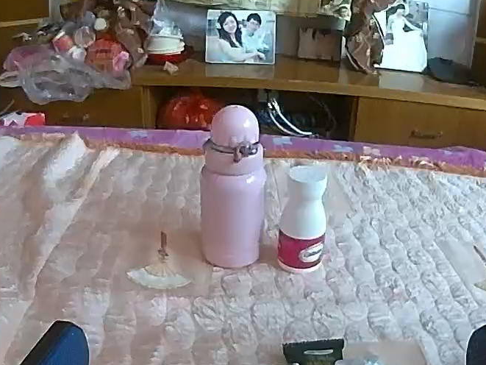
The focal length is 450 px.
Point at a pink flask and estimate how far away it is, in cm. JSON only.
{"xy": [232, 171], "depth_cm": 42.7}
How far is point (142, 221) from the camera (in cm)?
55.0
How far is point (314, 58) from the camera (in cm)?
168.2
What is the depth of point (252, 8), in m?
1.528
